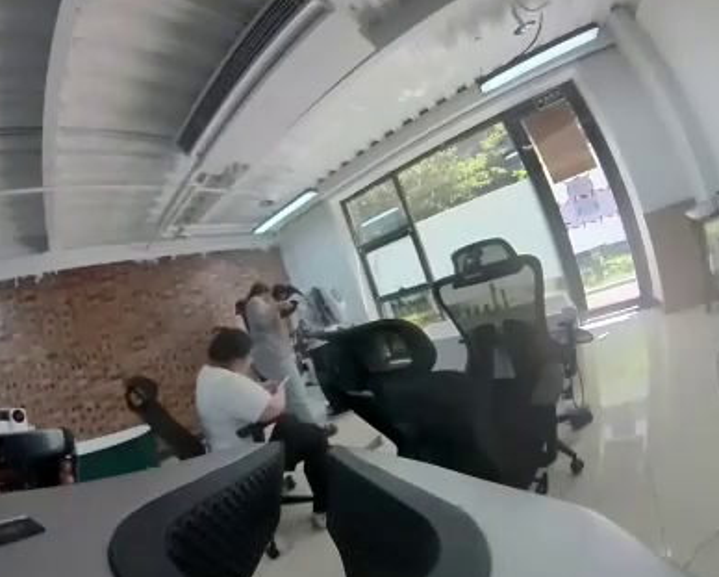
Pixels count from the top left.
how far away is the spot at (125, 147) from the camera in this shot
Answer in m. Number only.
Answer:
2.41
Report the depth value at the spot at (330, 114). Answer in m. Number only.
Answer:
3.79
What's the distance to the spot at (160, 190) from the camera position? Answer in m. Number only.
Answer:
3.56
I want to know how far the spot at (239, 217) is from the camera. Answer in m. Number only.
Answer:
5.82
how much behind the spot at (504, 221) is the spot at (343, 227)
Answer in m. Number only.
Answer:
1.44
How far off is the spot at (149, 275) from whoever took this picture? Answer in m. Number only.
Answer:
4.20
